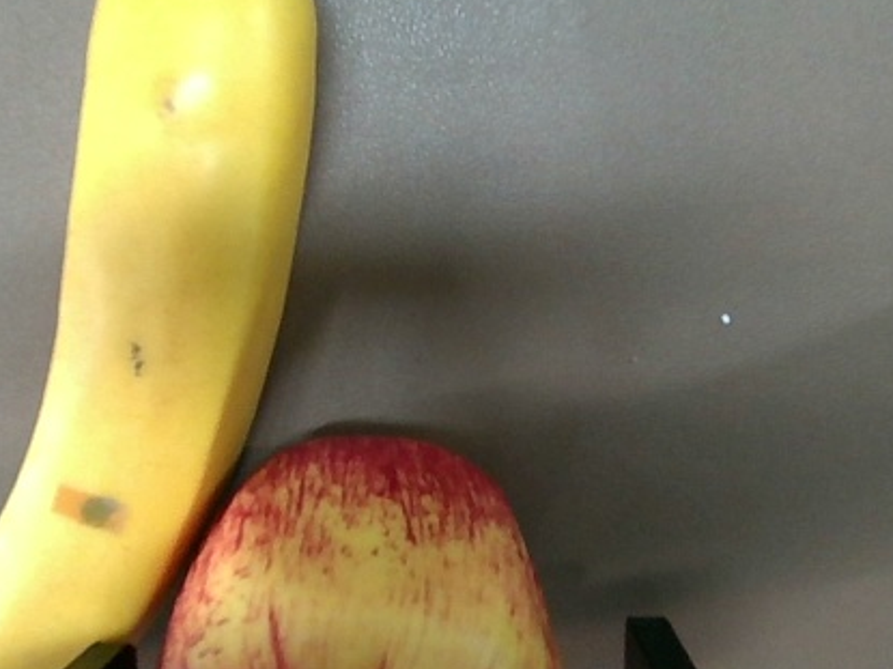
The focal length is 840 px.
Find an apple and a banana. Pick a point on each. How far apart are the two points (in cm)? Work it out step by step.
Apple: at (356, 650), depth ≈ 11.3 cm
Banana: at (162, 317), depth ≈ 13.1 cm
Gap across the image ≈ 5.6 cm
Depth gap = 13.1 − 11.3 = 1.8 cm
Distance = √(gap across the image² + depth gap²) = √(5.6² + 1.8²) = 5.9 cm
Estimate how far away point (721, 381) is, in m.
0.17
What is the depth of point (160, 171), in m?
0.13
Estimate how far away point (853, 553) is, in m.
0.18
